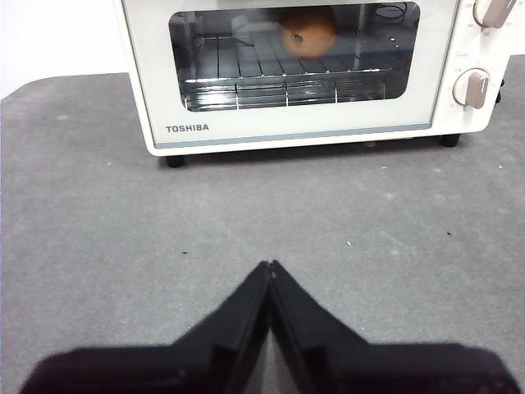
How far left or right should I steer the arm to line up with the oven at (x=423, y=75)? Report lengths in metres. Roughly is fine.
right: 0.15m
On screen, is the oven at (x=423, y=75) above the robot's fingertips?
yes
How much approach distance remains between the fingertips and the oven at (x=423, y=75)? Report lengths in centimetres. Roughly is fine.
28cm
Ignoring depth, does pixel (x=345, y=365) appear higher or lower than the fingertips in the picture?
lower
